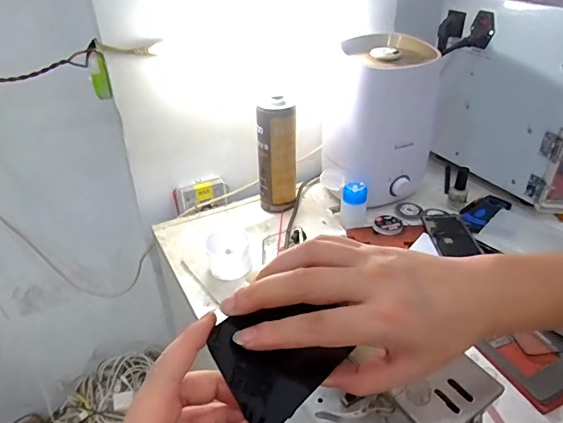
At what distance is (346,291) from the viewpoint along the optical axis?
0.824ft

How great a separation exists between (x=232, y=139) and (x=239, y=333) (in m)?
0.52

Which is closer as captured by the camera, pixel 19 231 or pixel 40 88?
pixel 40 88

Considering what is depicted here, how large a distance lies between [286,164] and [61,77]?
1.324 ft

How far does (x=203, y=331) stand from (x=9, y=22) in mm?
703

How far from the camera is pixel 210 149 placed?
2.404 feet

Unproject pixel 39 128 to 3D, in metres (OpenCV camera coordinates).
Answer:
(-0.420, -0.144, 0.746)

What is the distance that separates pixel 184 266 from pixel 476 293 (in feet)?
1.50

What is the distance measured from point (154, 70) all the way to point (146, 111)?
2.57 inches

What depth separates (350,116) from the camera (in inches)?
25.57

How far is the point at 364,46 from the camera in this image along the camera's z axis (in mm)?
700

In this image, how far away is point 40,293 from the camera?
89.3 centimetres

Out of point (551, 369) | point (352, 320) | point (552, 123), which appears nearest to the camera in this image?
point (352, 320)

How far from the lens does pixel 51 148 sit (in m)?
0.77

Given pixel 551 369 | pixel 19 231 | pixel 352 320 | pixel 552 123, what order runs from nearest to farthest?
pixel 352 320, pixel 551 369, pixel 552 123, pixel 19 231

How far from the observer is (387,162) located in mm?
693

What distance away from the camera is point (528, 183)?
0.70m

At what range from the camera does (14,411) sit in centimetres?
100.0

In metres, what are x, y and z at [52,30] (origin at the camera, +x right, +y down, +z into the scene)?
(-0.375, -0.297, 0.706)

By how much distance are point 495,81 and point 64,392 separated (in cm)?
111.2

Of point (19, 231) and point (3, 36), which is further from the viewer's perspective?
point (19, 231)

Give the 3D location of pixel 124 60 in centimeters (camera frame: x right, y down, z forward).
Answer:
(-22.5, -21.6, 61.5)

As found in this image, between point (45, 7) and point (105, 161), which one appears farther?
point (105, 161)
